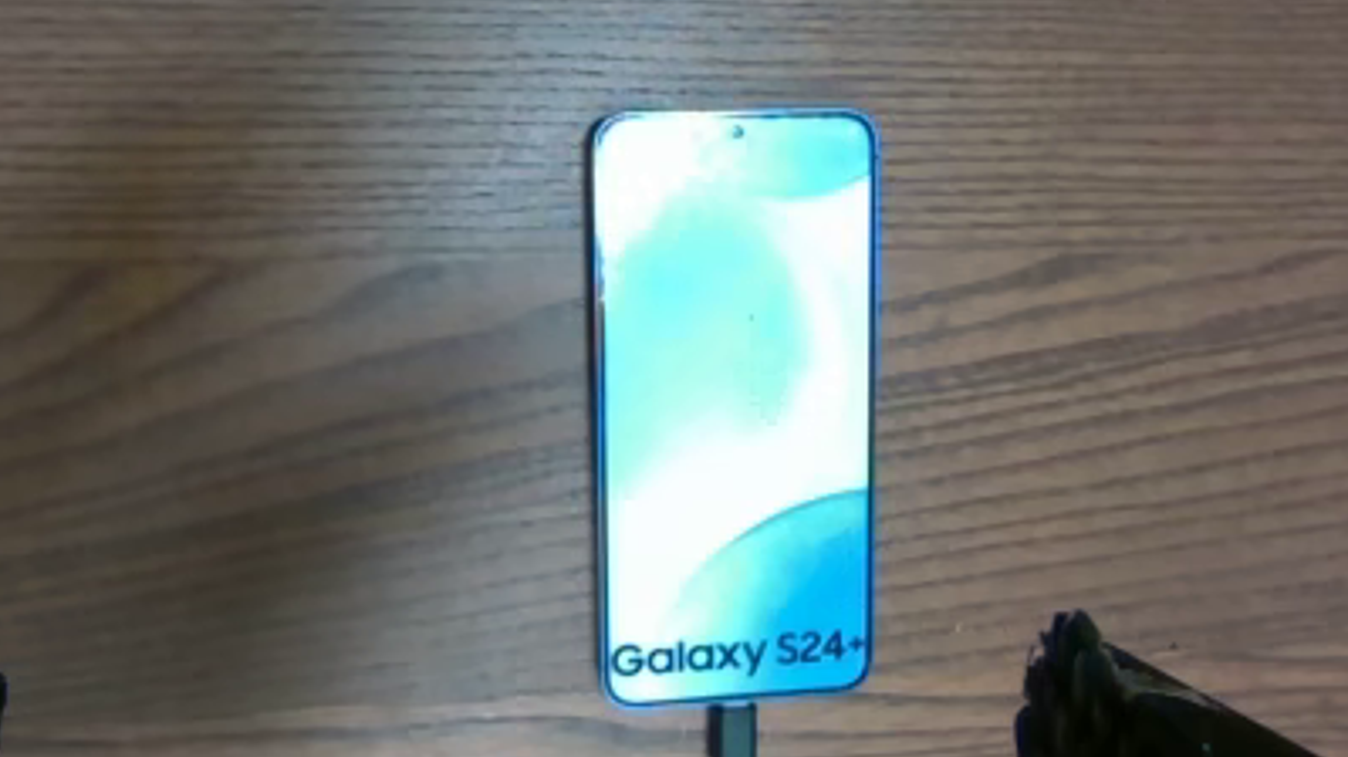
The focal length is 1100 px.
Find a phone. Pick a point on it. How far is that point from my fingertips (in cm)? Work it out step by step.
Where the fingertips would meet: at (508, 688), depth ≈ 9.5 cm
Phone: at (731, 190), depth ≈ 28.5 cm
Ahead = object depth − fingertip depth = 28.5 − 9.5 = 19.0 cm
Right of the fingertips ≈ 5.6 cm
Down from the fingertips ≈ -6.2 cm
Straight-line distance = √(ahead² + right² + down²) = √(19.0² + 5.6² + (-6.2)²) = 20.8 cm
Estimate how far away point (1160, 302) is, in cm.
31.2
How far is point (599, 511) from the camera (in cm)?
29.1
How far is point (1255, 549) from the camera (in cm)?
32.3
